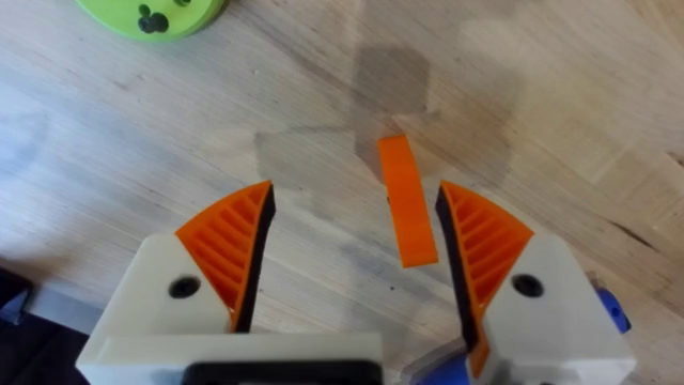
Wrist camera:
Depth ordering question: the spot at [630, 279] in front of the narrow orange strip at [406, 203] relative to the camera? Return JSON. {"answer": false}
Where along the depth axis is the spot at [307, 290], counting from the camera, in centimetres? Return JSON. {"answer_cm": 33.5}
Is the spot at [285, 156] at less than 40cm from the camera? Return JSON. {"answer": true}
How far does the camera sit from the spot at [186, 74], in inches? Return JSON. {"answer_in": 9.8}
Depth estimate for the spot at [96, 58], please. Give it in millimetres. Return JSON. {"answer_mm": 243}
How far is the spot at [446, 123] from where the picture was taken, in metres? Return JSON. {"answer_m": 0.271}
